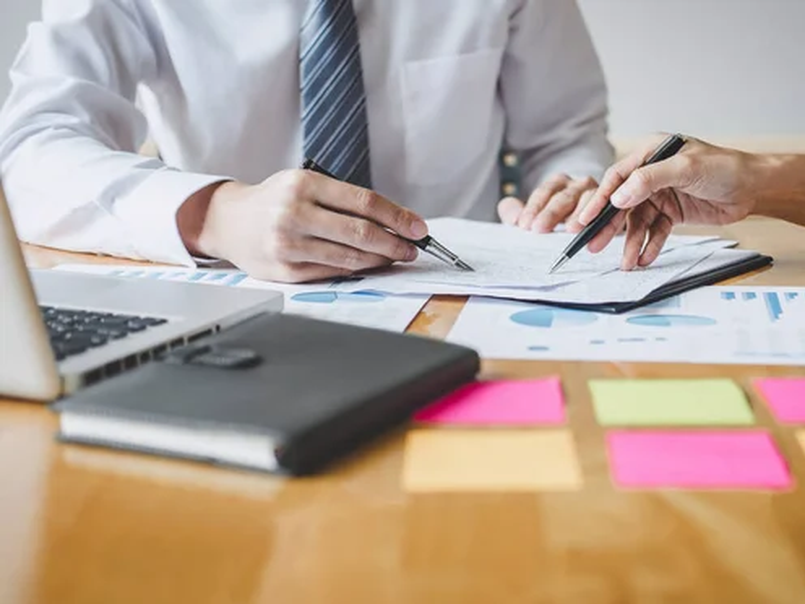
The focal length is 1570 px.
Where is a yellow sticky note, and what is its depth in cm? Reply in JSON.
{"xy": [490, 461], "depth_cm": 69.5}
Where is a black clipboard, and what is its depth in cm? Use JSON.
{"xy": [671, 288], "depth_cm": 95.4}
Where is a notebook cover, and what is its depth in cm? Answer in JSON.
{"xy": [291, 387], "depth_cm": 71.0}
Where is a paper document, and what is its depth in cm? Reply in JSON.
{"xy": [721, 330], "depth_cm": 86.7}
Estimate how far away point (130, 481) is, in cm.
68.0
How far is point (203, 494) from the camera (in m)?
0.67
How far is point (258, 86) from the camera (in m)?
1.35
